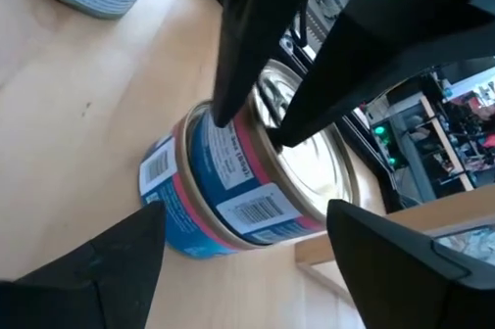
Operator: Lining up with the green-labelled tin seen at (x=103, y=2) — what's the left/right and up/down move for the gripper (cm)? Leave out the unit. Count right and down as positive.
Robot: [-7.8, -7.9]
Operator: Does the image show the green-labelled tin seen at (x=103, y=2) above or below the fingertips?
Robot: above
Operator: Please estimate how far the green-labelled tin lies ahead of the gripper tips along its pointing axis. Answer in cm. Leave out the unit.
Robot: 12.1
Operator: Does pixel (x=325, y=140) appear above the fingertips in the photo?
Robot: yes
